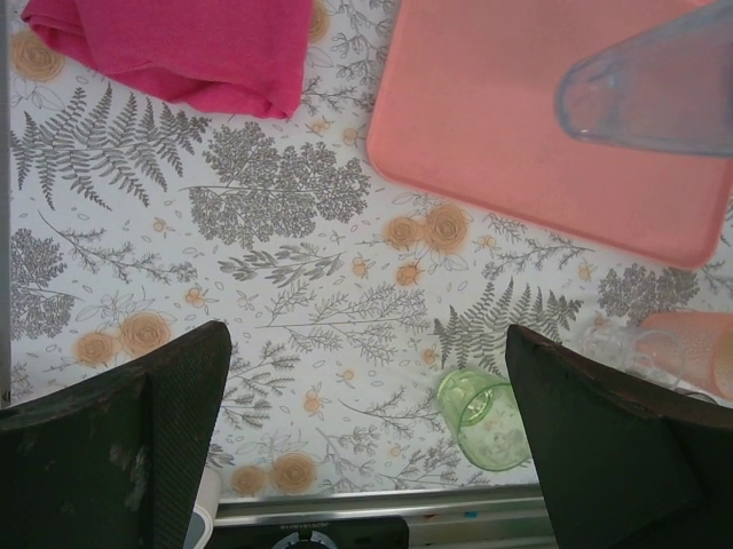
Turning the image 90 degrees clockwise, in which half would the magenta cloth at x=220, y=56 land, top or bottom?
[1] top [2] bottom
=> [1] top
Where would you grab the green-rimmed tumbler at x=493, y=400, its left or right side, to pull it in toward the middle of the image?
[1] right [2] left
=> [2] left
